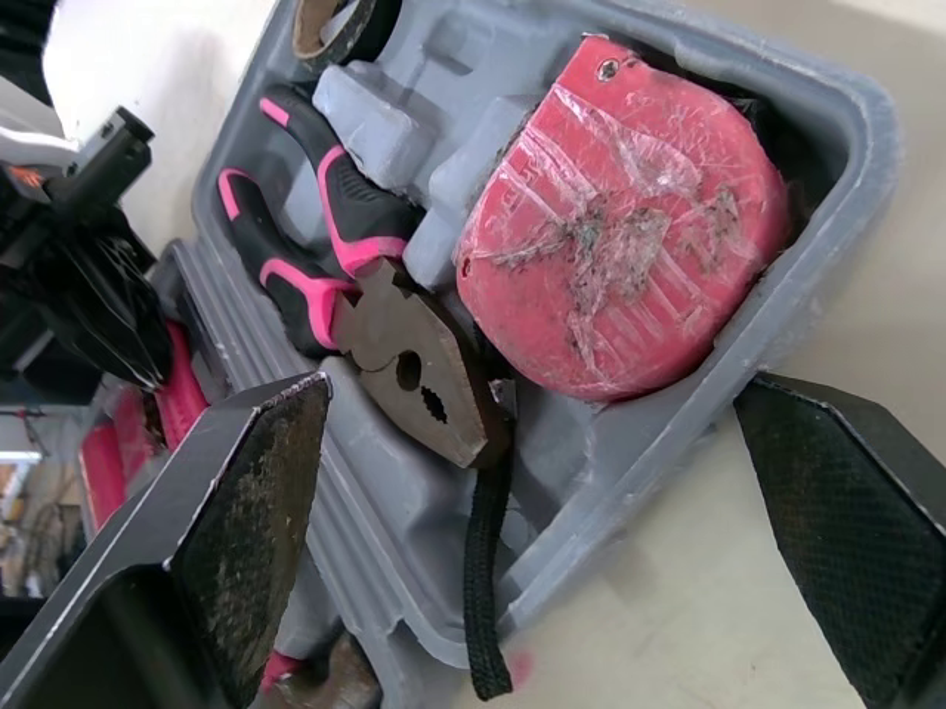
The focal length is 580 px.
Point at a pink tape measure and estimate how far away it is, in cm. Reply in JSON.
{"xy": [623, 251], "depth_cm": 9.0}
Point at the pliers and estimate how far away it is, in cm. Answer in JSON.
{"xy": [370, 282], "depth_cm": 14.1}
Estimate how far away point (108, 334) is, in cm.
19.8
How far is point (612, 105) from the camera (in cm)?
9.6
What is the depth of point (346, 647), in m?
0.124
